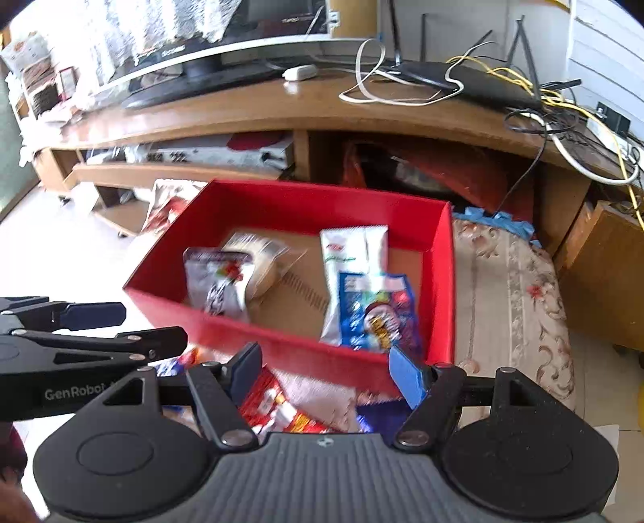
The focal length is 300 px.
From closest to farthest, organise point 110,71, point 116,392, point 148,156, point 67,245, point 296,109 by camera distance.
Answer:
point 116,392, point 296,109, point 148,156, point 110,71, point 67,245

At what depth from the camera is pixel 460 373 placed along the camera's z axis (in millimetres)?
87

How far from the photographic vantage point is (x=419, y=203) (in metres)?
0.29

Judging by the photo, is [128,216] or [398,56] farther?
[128,216]

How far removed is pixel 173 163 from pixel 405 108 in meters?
0.38

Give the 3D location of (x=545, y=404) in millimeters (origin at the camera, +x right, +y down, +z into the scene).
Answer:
(58, 33, 59)

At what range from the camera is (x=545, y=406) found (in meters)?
0.06

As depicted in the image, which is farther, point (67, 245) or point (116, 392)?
point (67, 245)

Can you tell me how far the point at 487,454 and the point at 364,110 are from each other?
14.03 inches

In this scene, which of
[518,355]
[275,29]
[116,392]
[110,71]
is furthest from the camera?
[110,71]

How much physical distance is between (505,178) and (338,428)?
1.483ft

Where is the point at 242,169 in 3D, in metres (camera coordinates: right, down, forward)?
(-0.116, -0.155, 0.394)

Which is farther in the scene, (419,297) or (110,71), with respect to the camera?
(110,71)

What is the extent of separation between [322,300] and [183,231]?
0.17 m

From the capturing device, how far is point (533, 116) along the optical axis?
11.40 inches

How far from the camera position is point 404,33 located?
18.55 inches

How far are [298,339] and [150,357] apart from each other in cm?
10.1

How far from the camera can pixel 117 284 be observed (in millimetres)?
688

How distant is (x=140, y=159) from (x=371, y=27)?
0.48 m

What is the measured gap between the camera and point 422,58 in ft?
1.43

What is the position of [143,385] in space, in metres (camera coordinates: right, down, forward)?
(-0.052, 0.030, 0.071)

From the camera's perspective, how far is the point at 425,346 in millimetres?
248

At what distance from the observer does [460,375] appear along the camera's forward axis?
8.5 cm
